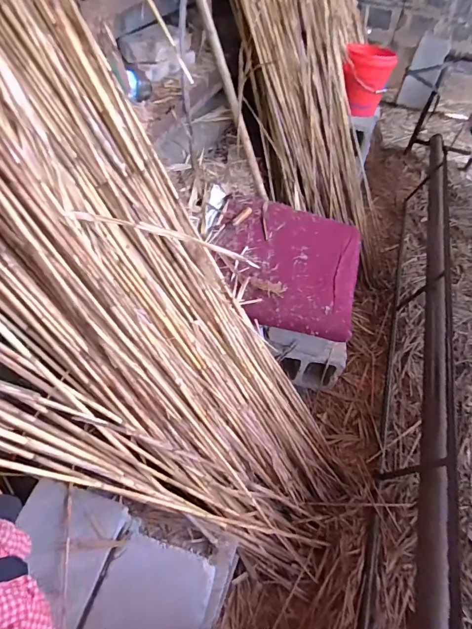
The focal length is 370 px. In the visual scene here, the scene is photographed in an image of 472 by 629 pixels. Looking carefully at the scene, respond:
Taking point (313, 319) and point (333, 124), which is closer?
point (313, 319)

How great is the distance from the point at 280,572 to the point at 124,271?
107.7 cm

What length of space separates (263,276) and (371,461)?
881 millimetres

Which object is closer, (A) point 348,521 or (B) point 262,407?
(B) point 262,407

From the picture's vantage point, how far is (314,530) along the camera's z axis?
1.244 metres

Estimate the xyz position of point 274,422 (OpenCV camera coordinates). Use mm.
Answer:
(114, 318, 1080)

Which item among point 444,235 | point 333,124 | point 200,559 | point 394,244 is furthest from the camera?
point 394,244

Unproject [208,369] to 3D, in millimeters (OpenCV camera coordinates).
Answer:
(-65, 129, 862)

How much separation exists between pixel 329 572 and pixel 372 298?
1382 millimetres

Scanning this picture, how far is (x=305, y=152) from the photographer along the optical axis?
1.626 metres

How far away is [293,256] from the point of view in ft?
3.957

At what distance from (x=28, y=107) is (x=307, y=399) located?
4.549 feet

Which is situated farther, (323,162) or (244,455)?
(323,162)

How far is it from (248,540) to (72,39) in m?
1.190

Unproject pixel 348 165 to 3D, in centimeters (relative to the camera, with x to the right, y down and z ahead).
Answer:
(55.5, -73.5, 181.1)

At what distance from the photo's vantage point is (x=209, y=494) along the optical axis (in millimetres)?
871

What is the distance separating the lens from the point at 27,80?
1.796 feet

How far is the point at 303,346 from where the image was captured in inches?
48.74

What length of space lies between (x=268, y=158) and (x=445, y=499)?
1.497 meters

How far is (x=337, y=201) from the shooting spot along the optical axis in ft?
5.977

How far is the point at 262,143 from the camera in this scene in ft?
5.496

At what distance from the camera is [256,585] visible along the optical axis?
1.164 meters

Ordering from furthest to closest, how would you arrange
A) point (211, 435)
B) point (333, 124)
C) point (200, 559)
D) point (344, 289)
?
point (333, 124) → point (344, 289) → point (211, 435) → point (200, 559)
